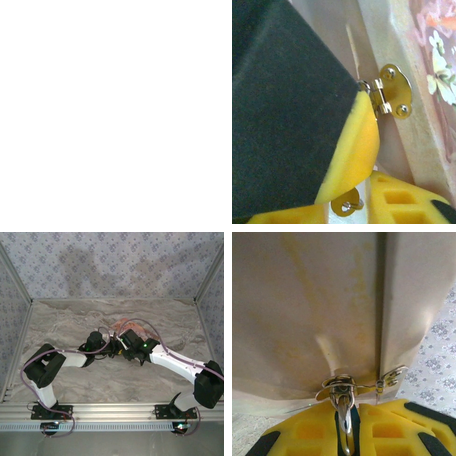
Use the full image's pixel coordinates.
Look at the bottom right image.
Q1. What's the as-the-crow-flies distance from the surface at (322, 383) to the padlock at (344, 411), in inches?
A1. 0.6in.

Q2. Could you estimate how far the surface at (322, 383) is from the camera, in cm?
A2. 7.3cm.

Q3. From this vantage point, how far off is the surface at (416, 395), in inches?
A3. 25.1in.

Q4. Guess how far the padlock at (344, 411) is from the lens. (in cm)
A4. 6.5cm.

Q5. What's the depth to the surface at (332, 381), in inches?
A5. 2.8in.

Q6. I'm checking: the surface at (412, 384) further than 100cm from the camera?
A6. No.

